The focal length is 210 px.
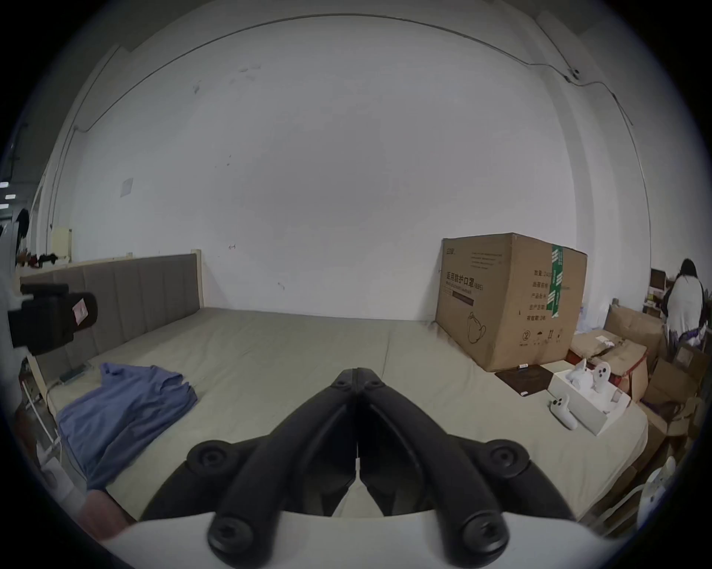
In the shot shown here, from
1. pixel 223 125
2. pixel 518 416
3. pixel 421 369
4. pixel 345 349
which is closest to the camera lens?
pixel 518 416

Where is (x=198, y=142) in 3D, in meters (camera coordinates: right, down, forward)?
(-1.116, -1.015, 0.985)

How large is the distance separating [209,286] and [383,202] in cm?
119.4

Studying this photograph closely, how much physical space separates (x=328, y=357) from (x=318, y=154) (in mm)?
1062

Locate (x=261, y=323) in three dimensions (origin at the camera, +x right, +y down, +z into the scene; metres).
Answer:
(-0.466, 0.193, 0.965)

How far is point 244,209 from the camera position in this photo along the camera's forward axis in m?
1.088

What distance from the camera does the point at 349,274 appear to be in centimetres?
116.3

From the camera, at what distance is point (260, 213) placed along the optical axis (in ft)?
3.596

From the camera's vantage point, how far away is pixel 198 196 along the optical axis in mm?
1056

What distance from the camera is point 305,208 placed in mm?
1099

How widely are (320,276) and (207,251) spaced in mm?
771

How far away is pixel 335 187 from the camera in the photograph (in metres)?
1.081

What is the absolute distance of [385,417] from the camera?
68 millimetres

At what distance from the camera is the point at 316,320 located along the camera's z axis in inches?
42.98

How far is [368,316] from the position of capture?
47.35 inches

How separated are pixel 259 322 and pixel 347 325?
1.494 ft

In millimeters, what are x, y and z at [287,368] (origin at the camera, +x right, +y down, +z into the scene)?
(-217, 266, 619)

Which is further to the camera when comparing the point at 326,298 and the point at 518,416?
the point at 326,298

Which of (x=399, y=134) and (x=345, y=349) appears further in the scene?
(x=399, y=134)

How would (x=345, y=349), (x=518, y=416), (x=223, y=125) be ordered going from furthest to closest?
(x=223, y=125) → (x=345, y=349) → (x=518, y=416)

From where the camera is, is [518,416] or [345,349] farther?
[345,349]

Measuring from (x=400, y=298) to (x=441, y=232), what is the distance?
17.80 inches

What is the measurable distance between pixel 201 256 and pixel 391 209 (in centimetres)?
121.9
